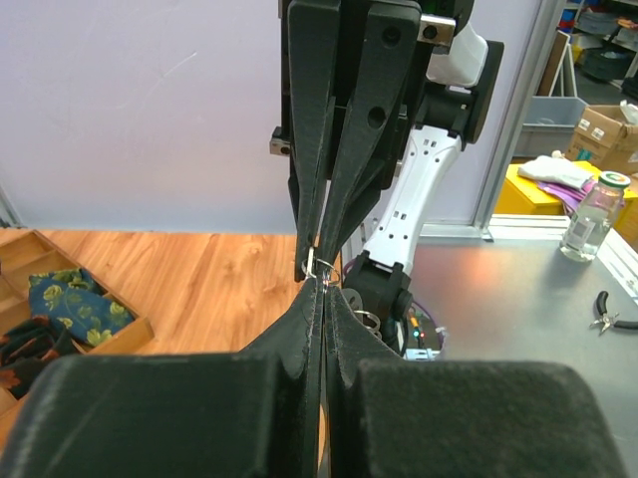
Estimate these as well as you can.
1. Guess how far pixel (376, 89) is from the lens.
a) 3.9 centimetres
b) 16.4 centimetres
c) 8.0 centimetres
b)
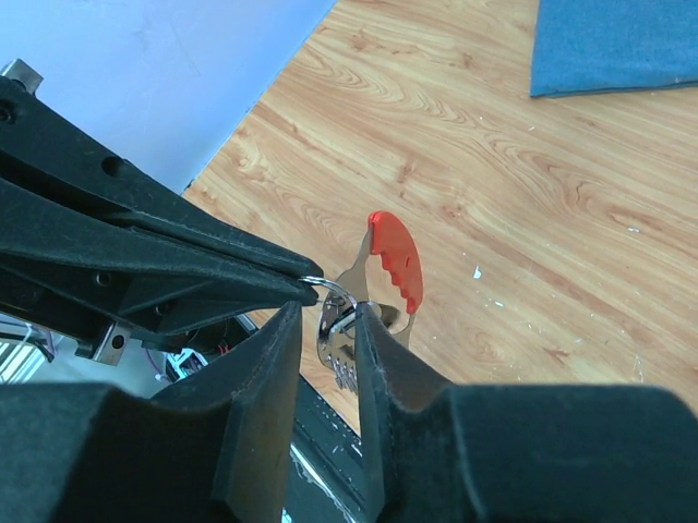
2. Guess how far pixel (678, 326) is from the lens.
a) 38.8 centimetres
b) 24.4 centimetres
a)
